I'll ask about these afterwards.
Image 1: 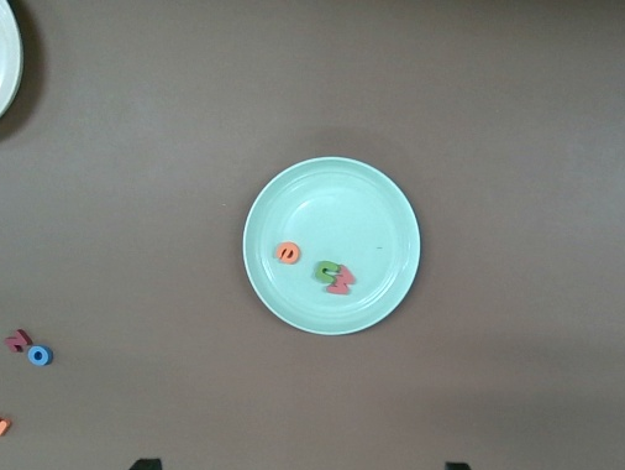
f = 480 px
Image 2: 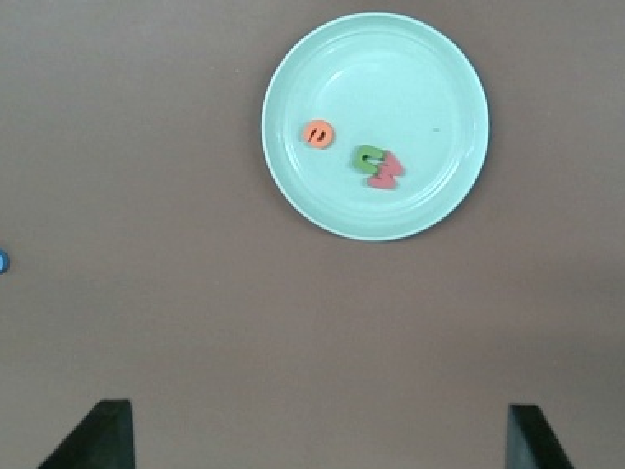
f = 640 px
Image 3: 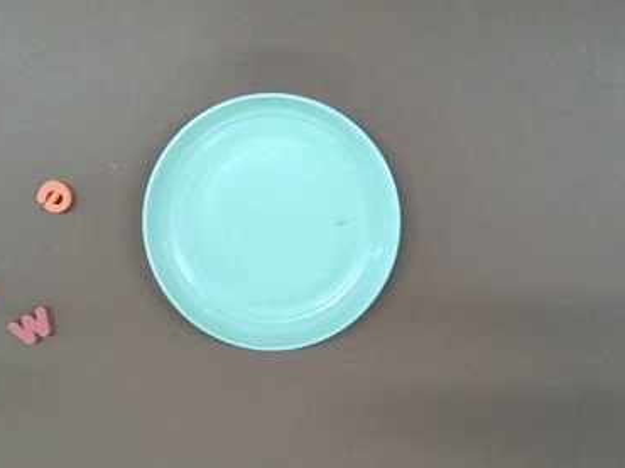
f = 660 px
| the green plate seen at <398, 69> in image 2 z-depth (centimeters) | 56.6 |
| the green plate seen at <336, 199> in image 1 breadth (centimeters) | 20.0 |
